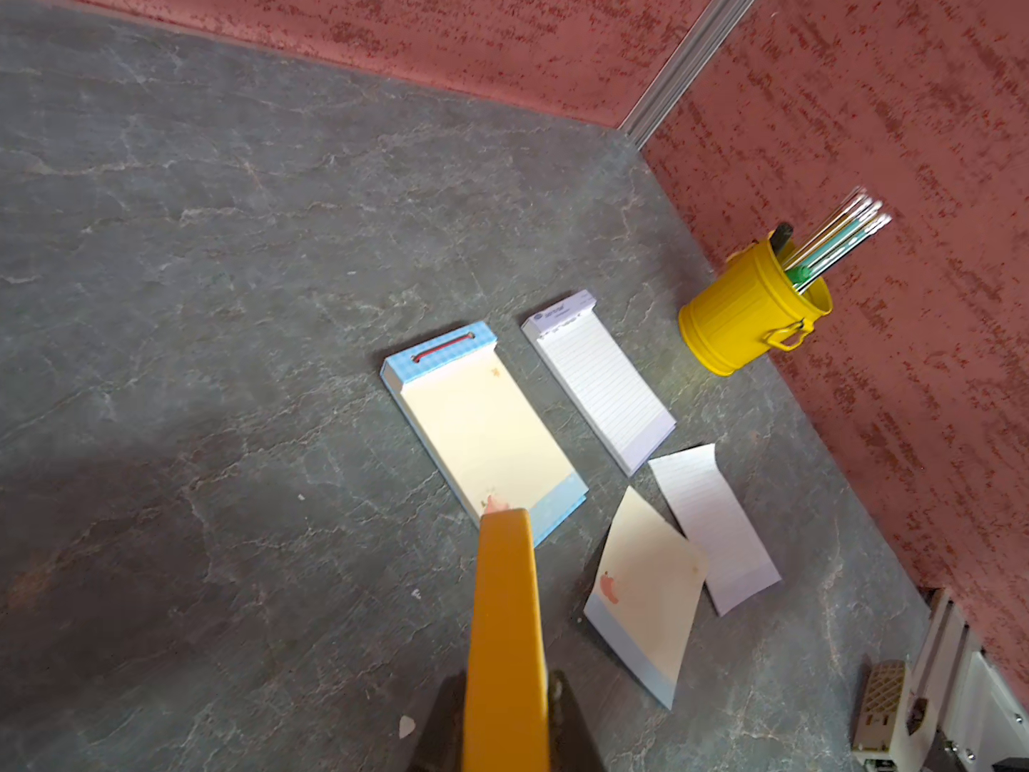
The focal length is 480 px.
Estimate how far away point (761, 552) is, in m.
0.433
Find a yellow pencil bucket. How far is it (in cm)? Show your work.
Location: (748, 316)
Opposite edges: (717, 280), (792, 349)
Size in pixels = sqrt((792 - 717)^2 + (349 - 280)^2) = 102 px
Actual size: about 10.3 cm
Depth = focal length * actual size / size in pixels = 480 * 10.3 / 102 = 48.5 cm
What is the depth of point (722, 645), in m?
0.371
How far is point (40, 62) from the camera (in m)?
0.291
